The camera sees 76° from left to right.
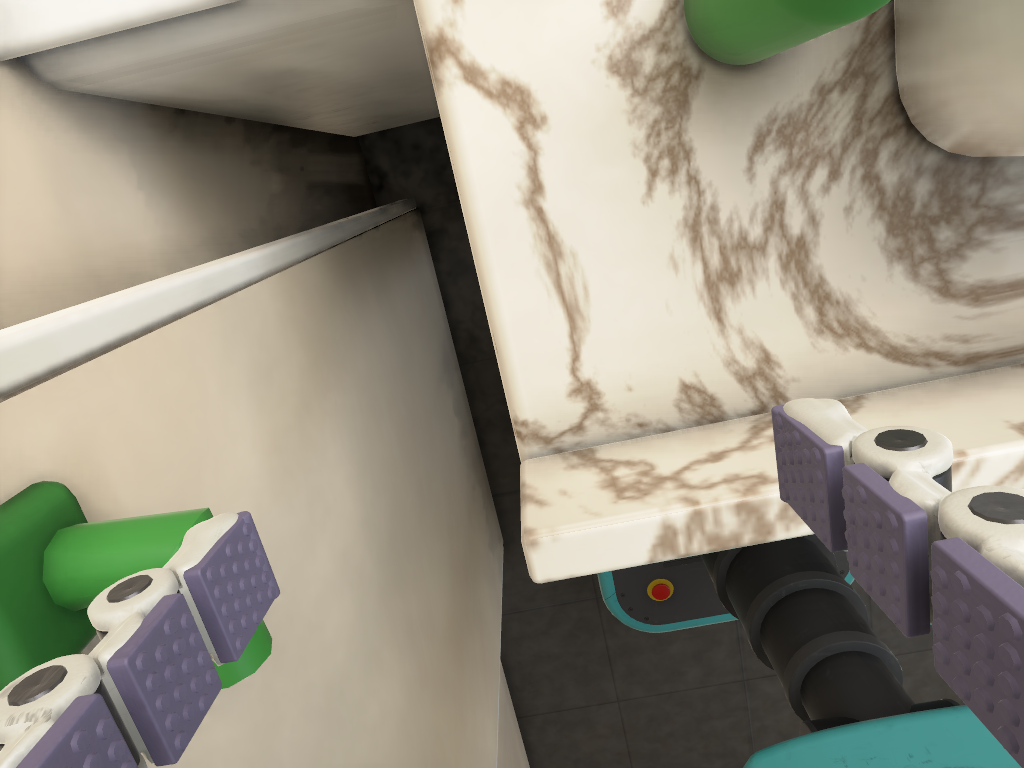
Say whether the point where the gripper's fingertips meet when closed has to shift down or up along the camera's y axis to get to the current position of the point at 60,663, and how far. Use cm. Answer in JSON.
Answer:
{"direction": "down", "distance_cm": 1.8}

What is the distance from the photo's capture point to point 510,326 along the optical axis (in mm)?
376

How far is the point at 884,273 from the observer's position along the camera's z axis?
36.6 cm

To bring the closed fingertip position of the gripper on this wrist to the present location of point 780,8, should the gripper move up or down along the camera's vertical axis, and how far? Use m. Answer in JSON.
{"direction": "up", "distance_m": 0.161}

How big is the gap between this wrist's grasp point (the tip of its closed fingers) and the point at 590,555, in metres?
0.19

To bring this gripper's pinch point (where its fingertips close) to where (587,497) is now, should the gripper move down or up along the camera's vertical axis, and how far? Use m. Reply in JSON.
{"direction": "down", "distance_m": 0.032}

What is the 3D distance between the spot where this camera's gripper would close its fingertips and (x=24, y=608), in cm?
17.1

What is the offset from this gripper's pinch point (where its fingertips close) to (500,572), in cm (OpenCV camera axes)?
(-2.3, 34.6, 114.9)

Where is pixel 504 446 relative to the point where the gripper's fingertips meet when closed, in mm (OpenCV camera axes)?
(-16, 103, 1213)

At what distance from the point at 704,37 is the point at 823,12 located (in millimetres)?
95

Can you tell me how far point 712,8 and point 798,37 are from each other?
0.149 feet

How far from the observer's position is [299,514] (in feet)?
1.45

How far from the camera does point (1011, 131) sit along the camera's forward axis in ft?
0.91

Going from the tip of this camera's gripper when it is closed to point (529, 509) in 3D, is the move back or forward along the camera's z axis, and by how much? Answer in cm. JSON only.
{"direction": "forward", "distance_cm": 19.4}

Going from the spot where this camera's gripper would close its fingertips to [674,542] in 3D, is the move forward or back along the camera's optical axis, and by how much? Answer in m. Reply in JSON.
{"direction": "forward", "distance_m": 0.171}

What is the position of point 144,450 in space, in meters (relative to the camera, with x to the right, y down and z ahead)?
(-0.166, 0.030, 0.296)

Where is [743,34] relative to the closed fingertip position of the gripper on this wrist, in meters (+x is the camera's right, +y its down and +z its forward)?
(0.097, -0.174, 0.128)

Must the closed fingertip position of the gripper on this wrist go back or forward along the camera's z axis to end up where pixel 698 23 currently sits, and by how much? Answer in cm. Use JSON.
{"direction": "forward", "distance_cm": 16.0}

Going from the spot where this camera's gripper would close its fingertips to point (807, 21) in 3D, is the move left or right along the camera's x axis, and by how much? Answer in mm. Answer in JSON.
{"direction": "right", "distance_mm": 105}

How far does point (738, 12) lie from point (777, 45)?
0.081 feet
